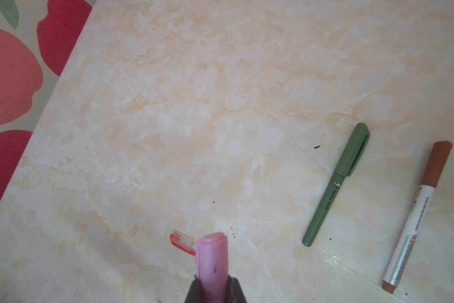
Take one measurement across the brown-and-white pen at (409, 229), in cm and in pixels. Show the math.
True span ≈ 14.3 cm
Edges: (386, 291), (444, 140)
Span in the image = sqrt((444 - 386)^2 + (291 - 140)^2) = 162 px
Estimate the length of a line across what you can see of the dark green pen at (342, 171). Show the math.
True span ≈ 13.7 cm
Edges: (307, 246), (365, 124)
Span in the image = sqrt((365 - 307)^2 + (246 - 124)^2) = 135 px
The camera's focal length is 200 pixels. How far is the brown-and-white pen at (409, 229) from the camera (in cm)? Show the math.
Depth = focal length * true span / span in the image = 200 * 14.3 / 162 = 17.7 cm
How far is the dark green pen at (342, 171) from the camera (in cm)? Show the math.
Depth = focal length * true span / span in the image = 200 * 13.7 / 135 = 20.3 cm
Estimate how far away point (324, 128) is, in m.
0.243
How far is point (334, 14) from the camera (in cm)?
26.5
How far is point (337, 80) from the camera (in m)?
0.248
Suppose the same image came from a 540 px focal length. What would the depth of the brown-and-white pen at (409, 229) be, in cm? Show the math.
Depth = focal length * true span / span in the image = 540 * 14.3 / 162 = 47.7 cm
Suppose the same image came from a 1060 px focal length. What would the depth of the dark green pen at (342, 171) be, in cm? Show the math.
Depth = focal length * true span / span in the image = 1060 * 13.7 / 135 = 107.6 cm
